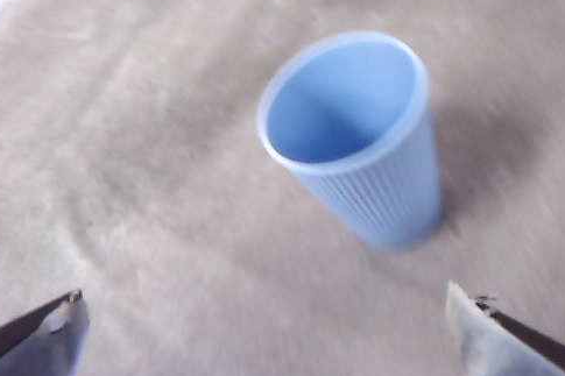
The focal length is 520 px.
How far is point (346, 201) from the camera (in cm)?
26.0
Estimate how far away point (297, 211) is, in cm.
36.5
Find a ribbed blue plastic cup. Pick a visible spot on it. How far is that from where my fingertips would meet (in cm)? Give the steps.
Where the fingertips would meet: at (272, 304), depth: about 13.4 cm
Ribbed blue plastic cup: at (345, 120), depth: about 30.7 cm
Forward = object depth - fingertip depth = 30.7 - 13.4 = 17.3 cm
Right of the fingertips: about 4.3 cm
Down from the fingertips: about -7.5 cm
Straight-line distance = sqrt(forward^2 + right^2 + down^2) = sqrt(17.3^2 + 4.3^2 + (-7.5)^2) = 19.3 cm
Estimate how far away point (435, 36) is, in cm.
38.9
